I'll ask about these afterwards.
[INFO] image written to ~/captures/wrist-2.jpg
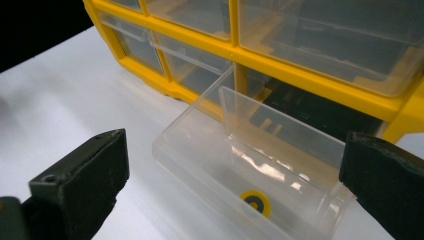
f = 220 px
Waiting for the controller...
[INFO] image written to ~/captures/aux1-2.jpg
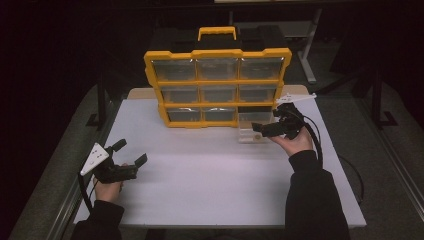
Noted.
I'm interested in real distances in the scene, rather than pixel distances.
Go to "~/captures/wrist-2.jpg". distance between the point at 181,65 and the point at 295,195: 7.6 inches
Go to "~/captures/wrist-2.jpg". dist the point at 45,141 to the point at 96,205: 12.3 inches
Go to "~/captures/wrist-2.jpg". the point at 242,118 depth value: 7.8 inches
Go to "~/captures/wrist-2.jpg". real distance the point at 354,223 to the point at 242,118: 5.4 inches
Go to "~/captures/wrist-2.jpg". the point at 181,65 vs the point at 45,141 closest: the point at 181,65
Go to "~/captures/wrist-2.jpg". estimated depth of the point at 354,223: 7.6 inches
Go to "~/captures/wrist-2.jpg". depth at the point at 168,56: 10.7 inches
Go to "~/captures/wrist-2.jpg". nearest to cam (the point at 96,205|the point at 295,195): the point at 96,205
